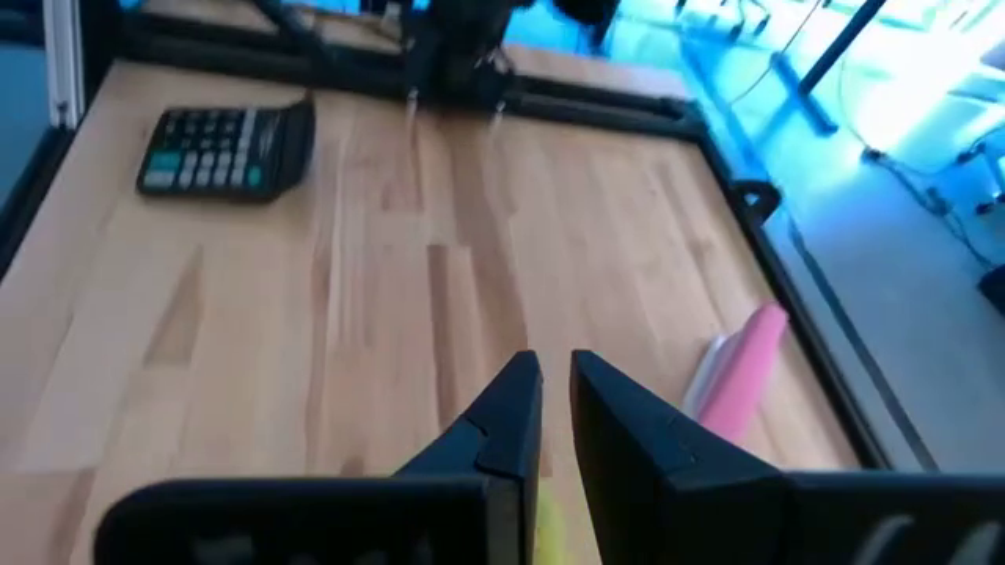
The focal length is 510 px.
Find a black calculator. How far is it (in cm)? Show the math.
Location: (228, 149)
Edge pixels: (143, 162), (312, 148)
Span in pixels = sqrt((312 - 143)^2 + (162 - 148)^2) = 170 px
Actual span ≈ 14.5 cm
Depth = focal length * actual span / span in pixels = 510 * 14.5 / 170 = 43.5 cm
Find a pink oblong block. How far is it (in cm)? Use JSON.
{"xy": [738, 364], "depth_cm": 43.6}
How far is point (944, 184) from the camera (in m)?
3.020
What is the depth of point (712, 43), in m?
3.349
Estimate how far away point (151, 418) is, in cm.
34.6
